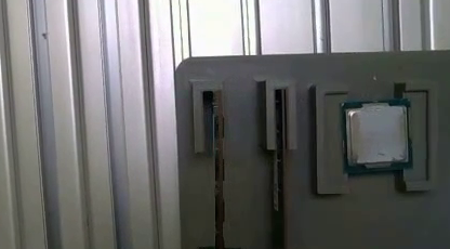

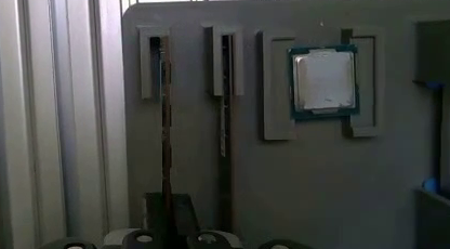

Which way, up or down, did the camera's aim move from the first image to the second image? down
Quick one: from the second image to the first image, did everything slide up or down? down
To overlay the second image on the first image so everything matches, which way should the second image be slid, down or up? down
